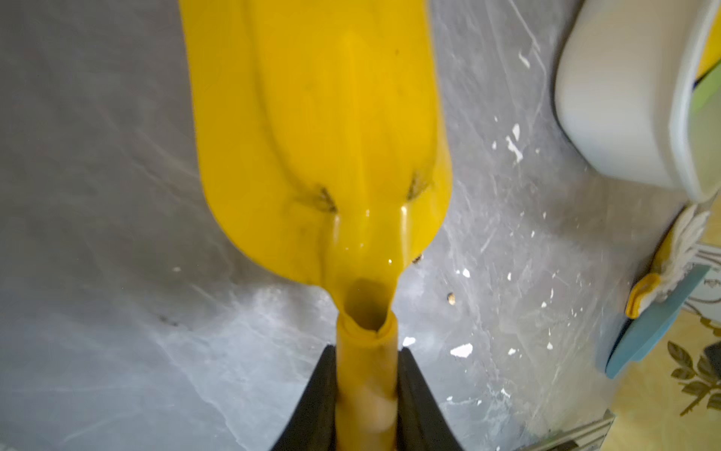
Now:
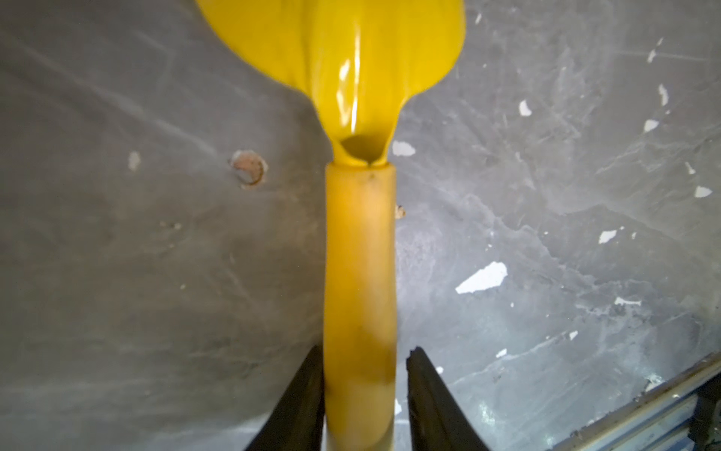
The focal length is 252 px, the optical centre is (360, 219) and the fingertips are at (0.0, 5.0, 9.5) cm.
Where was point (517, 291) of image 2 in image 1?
[470, 364]
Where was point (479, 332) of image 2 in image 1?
[448, 380]
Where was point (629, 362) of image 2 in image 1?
[493, 432]
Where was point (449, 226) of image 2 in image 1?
[463, 316]
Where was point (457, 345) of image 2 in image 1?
[437, 384]
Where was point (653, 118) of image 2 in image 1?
[545, 302]
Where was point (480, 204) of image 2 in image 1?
[478, 312]
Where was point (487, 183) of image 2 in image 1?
[484, 302]
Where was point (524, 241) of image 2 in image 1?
[484, 338]
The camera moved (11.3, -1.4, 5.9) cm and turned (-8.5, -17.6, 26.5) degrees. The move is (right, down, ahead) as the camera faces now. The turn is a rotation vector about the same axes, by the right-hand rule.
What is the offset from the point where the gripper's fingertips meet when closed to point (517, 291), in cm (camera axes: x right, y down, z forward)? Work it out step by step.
Match in image 1: (470, 364)
Lens distortion: small
With the camera's turn undone = (470, 364) rotated by (8.5, 17.6, -26.5) degrees = (627, 254)
Shift in x = 627 - 517 = 110 px
Pixels from centre = 627 - 360 = 267 px
Depth = (focal length · move right - pixels from centre · move ahead) / shift = (252 · 11.3 - 267 · 5.9) / 110 = (2847.6 - 1575.3) / 110 = 1272.3 / 110 = 11.6 cm
Right of the camera ≈ 7.3 cm
Down from the camera ≈ 3.1 cm
From the fingertips = (right, down, depth) - fingertips = (7.3, 3.1, 11.6) - (0.0, 5.0, 9.5) = (7.3, -1.9, 2.1) cm
Is that point where the fingertips would close? no
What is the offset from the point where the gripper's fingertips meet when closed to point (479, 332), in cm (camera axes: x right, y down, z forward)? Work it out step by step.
Match in image 1: (448, 380)
Lens distortion: small
With the camera's turn undone = (448, 380) rotated by (8.5, 17.6, -26.5) degrees = (604, 280)
Shift in x = 604 - 479 = 125 px
Pixels from centre = 604 - 360 = 244 px
Depth = (focal length · move right - pixels from centre · move ahead) / shift = (252 · 11.3 - 244 · 5.9) / 125 = (2847.6 - 1439.6) / 125 = 1408 / 125 = 11.3 cm
Right of the camera ≈ 5.3 cm
Down from the camera ≈ 4.8 cm
From the fingertips = (right, down, depth) - fingertips = (5.3, 4.8, 11.3) - (0.0, 5.0, 9.5) = (5.3, -0.2, 1.8) cm
Is that point where the fingertips would close? no
